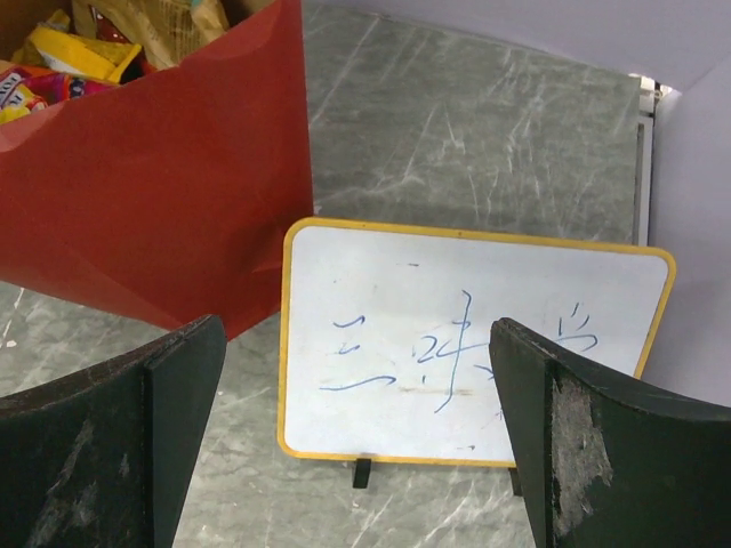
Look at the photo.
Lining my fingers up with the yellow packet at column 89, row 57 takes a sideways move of 22.1 centimetres to the left.
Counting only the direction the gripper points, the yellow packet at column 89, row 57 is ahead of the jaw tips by 26.8 centimetres.
